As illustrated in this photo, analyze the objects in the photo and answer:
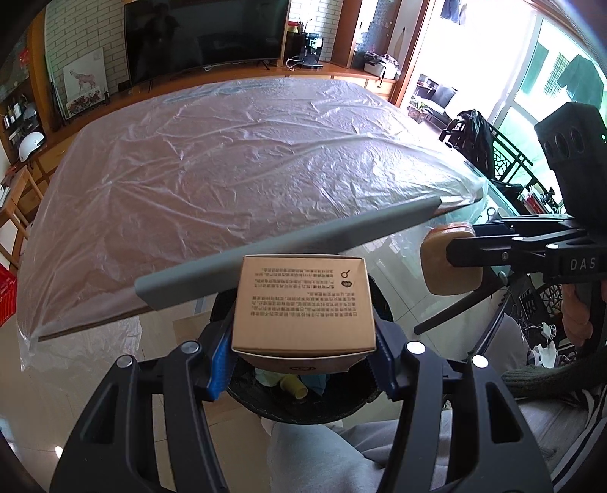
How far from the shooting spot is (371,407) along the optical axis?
31.96 inches

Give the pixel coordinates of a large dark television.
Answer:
(205, 34)

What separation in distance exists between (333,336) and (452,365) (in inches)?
1.96

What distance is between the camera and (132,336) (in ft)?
1.186

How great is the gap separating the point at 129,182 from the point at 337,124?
0.981ft

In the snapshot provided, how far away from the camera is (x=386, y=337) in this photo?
8.1cm

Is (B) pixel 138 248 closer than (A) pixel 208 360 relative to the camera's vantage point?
No

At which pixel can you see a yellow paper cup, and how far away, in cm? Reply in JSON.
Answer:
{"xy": [293, 385], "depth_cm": 32.4}

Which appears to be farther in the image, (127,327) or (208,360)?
(127,327)

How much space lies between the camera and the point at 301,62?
1.541 meters

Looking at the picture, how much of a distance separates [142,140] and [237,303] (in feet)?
0.999

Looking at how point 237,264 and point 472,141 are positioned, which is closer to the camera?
point 237,264

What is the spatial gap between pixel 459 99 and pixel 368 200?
3.282 meters

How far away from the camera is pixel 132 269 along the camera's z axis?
0.148 metres

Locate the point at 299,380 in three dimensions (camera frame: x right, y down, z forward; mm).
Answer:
(-2, 215, 336)

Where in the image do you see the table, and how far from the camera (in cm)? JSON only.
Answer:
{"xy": [227, 171], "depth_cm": 22.3}

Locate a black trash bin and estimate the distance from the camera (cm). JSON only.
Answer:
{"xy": [303, 402], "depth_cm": 28.2}

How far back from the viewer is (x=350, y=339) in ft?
0.271

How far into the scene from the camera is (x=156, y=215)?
180mm

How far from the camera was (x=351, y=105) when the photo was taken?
380 millimetres

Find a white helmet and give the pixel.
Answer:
(31, 142)

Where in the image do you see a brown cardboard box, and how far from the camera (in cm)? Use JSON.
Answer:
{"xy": [303, 303], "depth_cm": 9.1}

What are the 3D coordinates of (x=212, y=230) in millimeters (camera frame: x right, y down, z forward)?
(-73, -14, 180)
